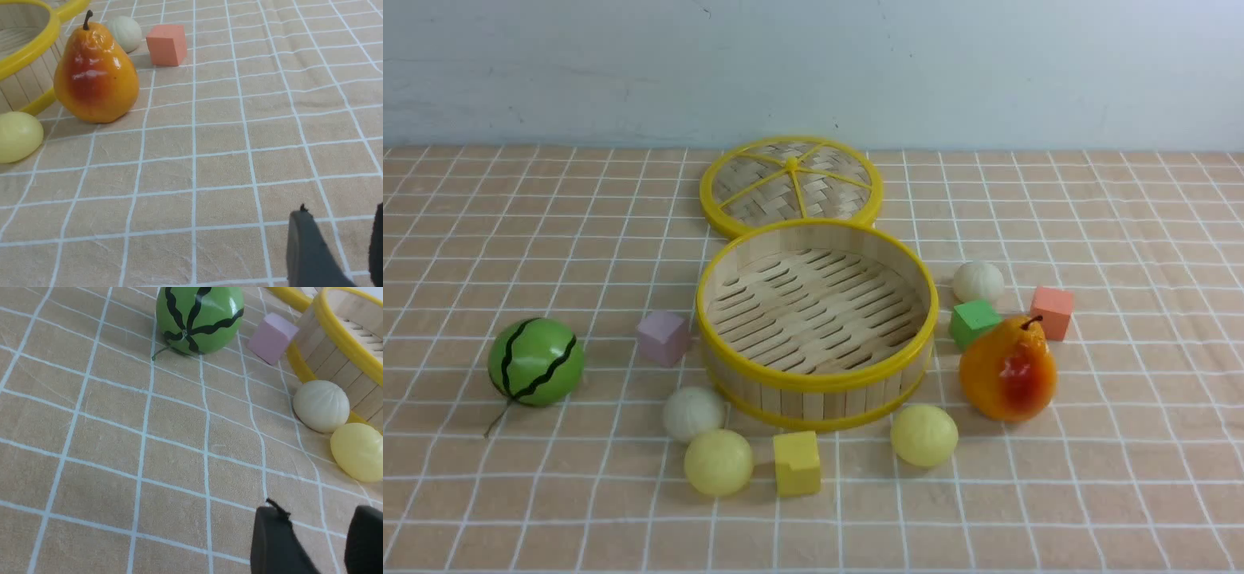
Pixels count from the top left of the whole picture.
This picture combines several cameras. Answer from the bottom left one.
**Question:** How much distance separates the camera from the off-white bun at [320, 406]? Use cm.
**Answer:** 35.5 centimetres

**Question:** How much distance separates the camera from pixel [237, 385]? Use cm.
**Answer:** 36.2 centimetres

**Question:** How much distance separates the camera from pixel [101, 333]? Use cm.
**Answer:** 31.7 centimetres

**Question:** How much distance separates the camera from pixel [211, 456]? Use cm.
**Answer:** 28.3 centimetres

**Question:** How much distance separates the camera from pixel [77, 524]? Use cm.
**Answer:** 20.1 centimetres

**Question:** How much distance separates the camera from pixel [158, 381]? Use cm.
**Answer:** 31.0 centimetres

